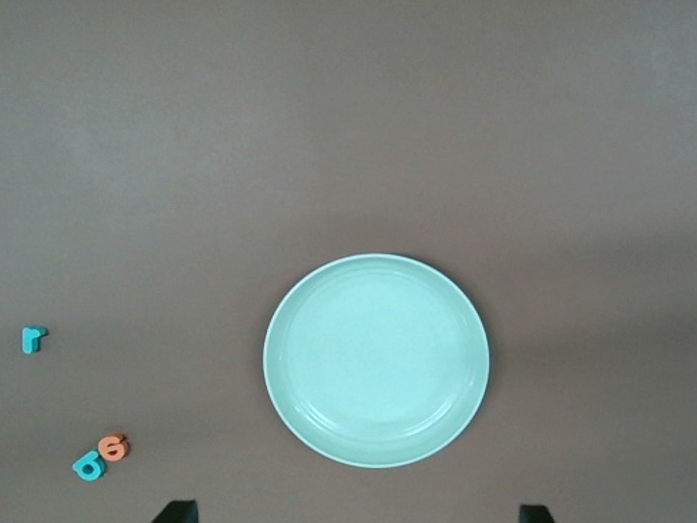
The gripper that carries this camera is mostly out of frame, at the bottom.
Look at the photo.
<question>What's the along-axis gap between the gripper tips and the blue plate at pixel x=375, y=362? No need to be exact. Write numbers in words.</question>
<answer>thirty-four centimetres</answer>
